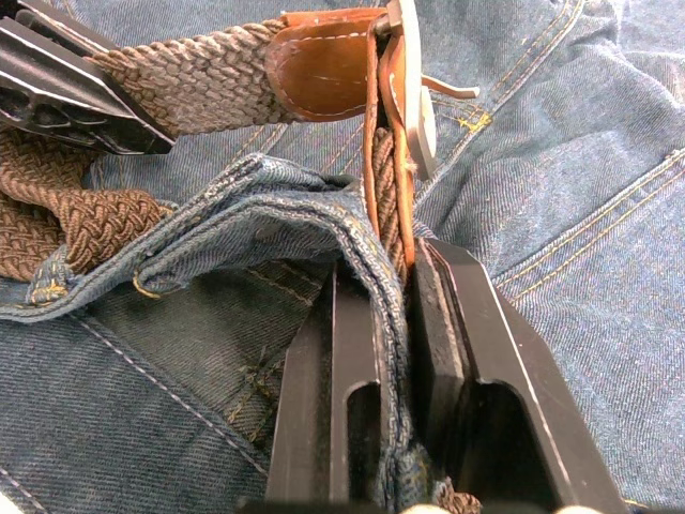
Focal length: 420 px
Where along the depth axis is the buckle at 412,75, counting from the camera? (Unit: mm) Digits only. 82
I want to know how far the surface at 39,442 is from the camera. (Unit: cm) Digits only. 9.6
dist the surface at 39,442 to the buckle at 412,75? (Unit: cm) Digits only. 11.5
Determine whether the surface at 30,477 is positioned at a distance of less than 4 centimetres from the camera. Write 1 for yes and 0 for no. 0
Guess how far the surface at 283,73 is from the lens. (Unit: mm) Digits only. 110
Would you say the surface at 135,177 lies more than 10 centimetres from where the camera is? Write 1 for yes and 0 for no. 1
